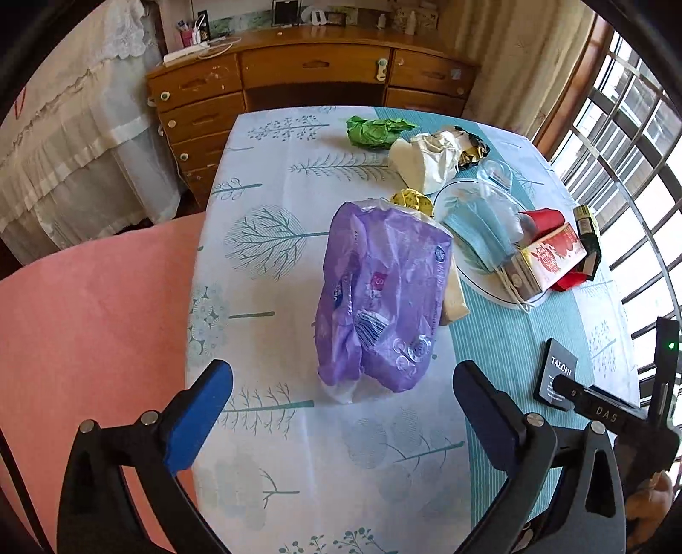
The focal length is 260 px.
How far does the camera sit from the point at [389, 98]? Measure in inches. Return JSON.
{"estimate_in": 30.0}
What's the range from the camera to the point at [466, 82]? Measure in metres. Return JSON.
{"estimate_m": 0.670}
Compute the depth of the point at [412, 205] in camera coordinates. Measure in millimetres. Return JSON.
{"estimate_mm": 243}
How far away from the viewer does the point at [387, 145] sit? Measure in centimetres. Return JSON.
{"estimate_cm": 32.7}
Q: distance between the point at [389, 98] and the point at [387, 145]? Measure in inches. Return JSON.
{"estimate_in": 26.3}
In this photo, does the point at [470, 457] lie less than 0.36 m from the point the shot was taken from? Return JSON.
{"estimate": true}
